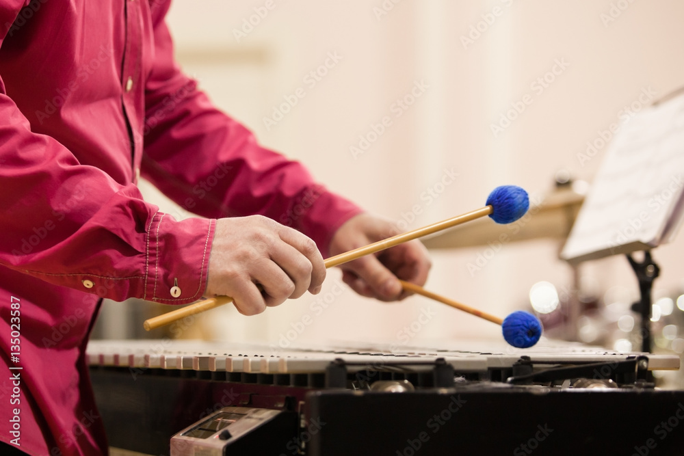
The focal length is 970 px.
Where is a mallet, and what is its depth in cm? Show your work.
Location: (496, 210)
Edge pixels: (143, 325), (526, 196)
Span in the image = √((526 − 143)² + (325 − 196)²) = 404 px
Actual span ≈ 38.5 cm
Depth = focal length × actual span / span in the image = 970 × 38.5 / 404 = 92.4 cm
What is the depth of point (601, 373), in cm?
77.3
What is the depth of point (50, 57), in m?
0.840
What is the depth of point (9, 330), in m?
0.814
